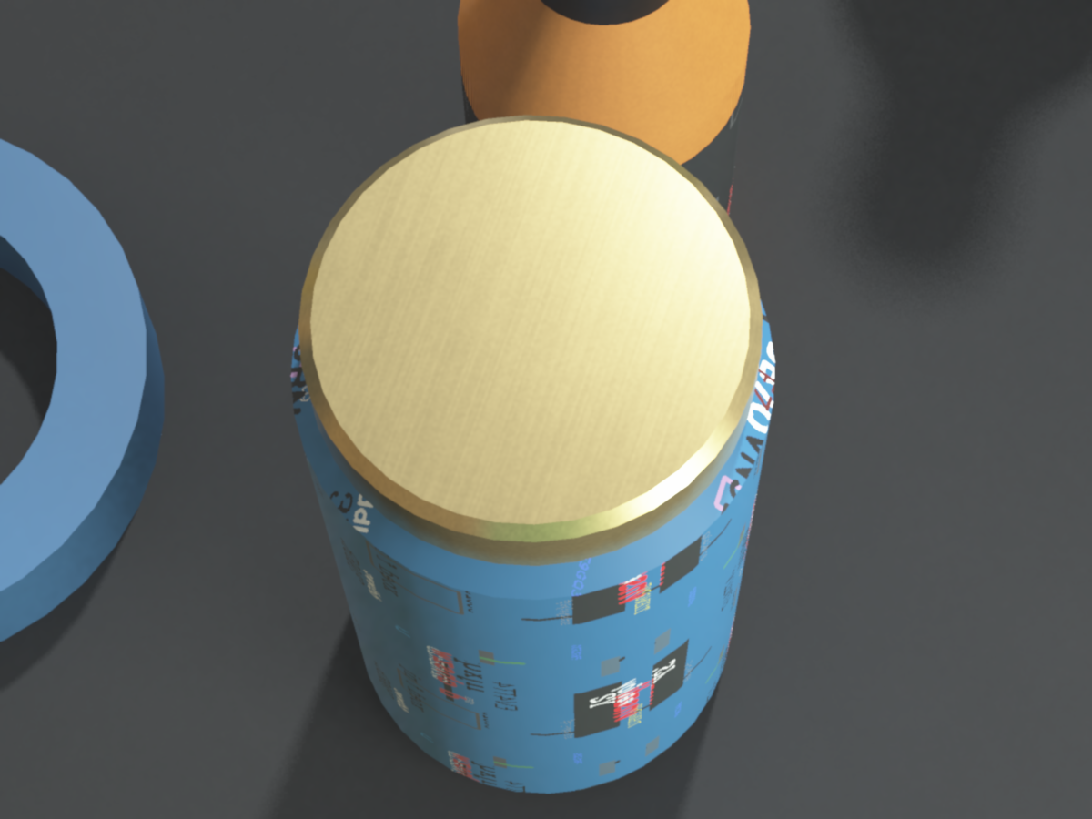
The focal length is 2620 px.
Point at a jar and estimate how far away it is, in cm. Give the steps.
Position in the image: (536, 442)
Opposite edges: (322, 512), (773, 388)
Size in the image = √((773 − 322)² + (512 − 388)²) = 468 px
Real size ≈ 7.2 cm
Distance = focal length × real size / size in the image = 2620 × 7.2 / 468 = 40.3 cm
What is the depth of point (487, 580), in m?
0.389
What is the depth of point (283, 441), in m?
0.540
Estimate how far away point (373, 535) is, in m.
0.393
